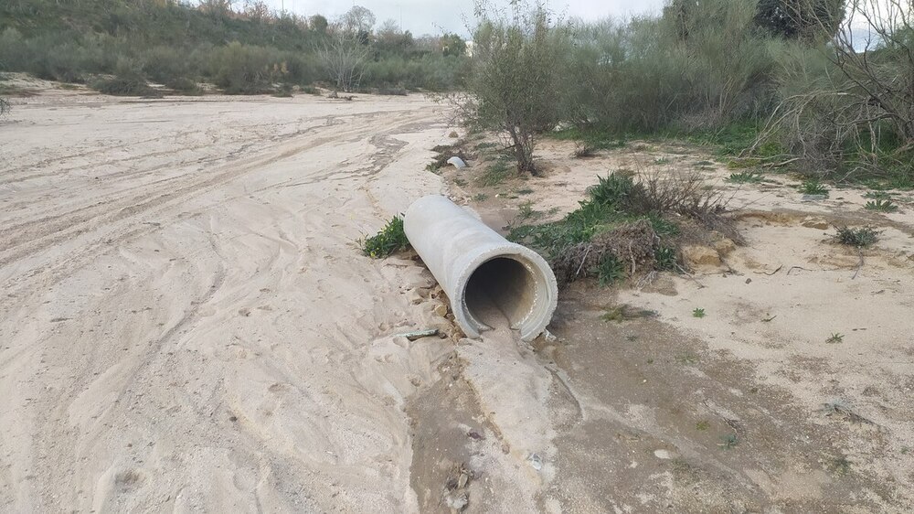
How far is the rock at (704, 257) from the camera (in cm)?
582.0
